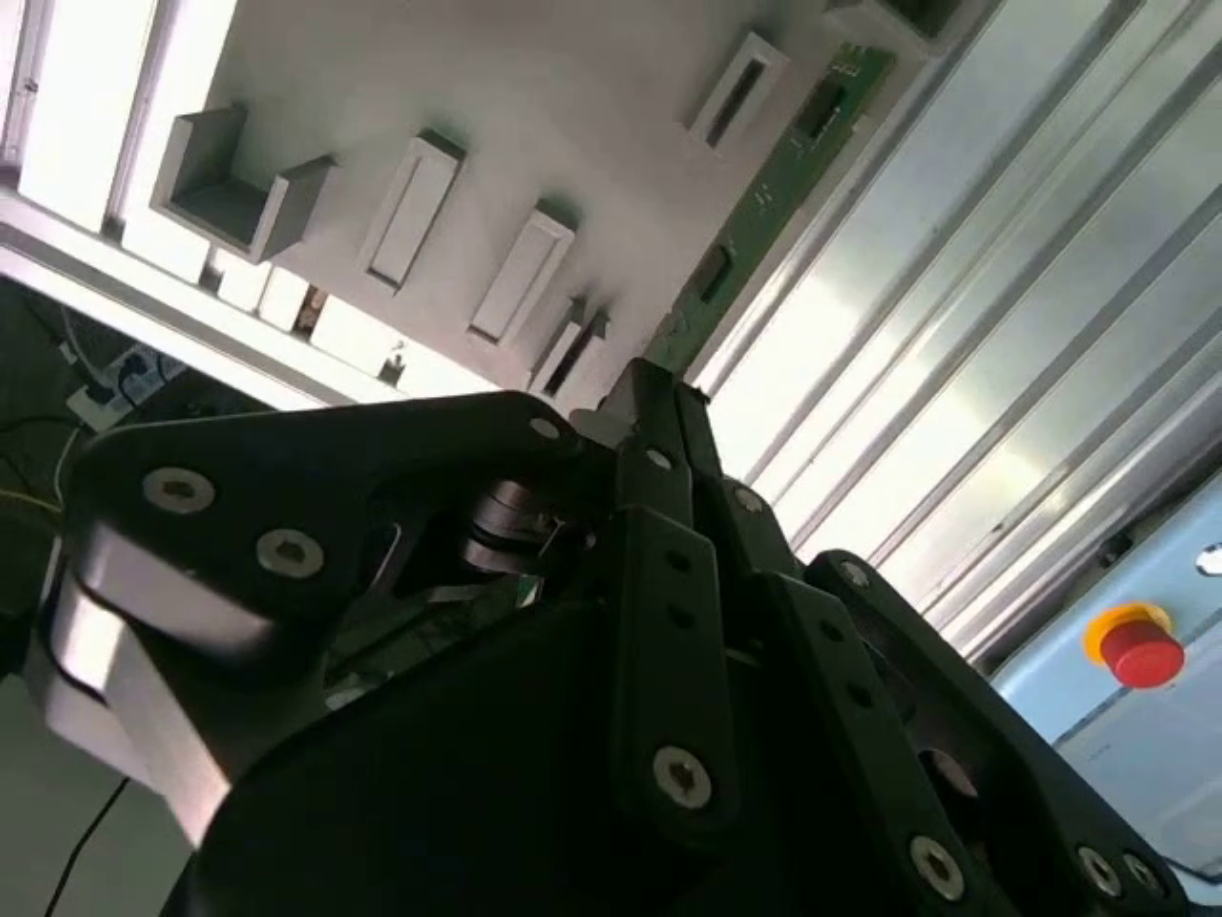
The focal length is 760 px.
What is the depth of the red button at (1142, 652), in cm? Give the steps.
True span ~ 2.8 cm
Edges: (1117, 678), (1164, 631)
Span in pixels = sqrt((1164 - 1117)**2 + (678 - 631)**2) = 66 px
Distance = focal length * true span / span in pixels = 760 * 2.8 / 66 = 32.2 cm
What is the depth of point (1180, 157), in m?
0.273
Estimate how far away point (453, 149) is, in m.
0.268
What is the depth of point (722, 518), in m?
0.124
